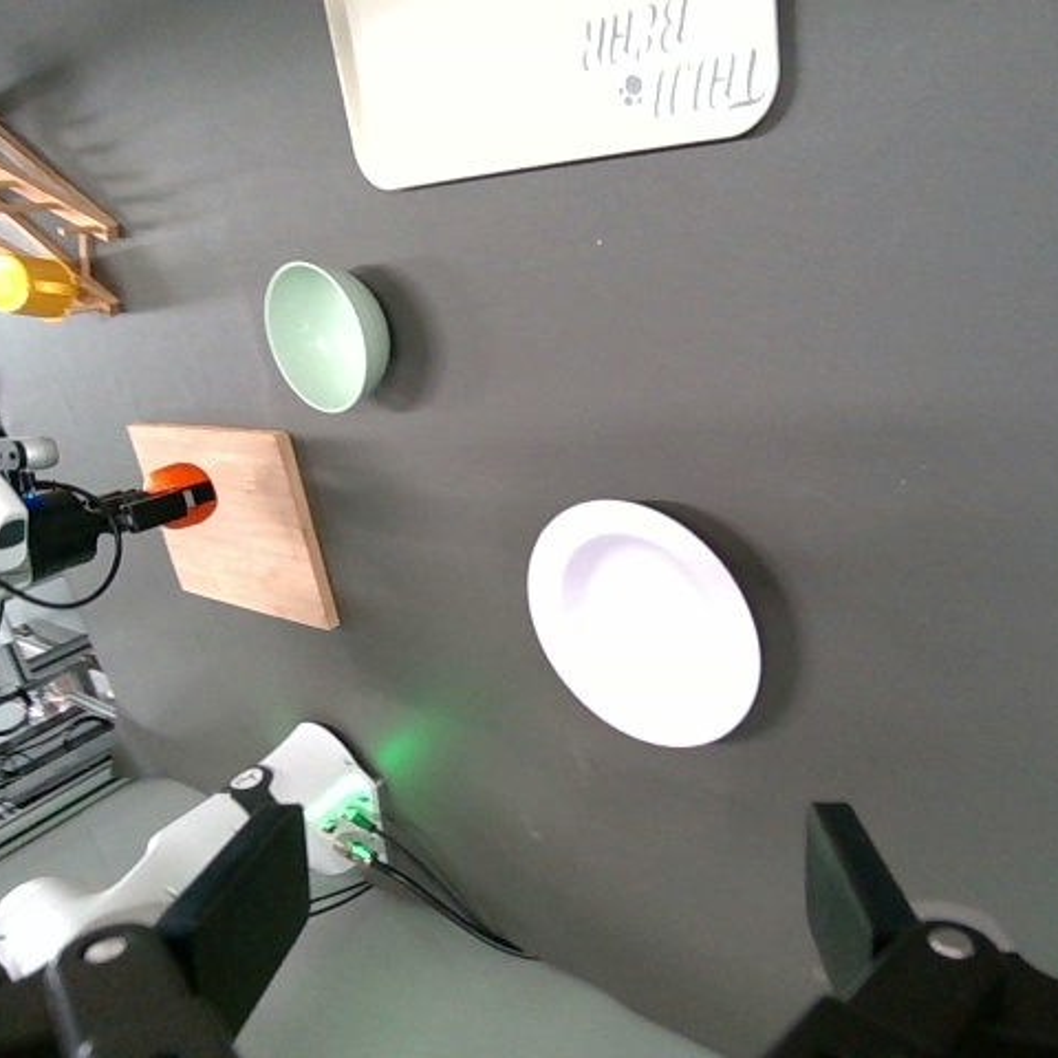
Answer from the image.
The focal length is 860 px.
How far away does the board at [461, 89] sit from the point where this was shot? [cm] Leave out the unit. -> 63.2
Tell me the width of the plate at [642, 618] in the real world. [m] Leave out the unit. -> 0.220
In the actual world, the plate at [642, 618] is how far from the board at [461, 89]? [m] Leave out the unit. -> 0.433
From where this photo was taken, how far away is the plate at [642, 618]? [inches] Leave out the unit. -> 28.1
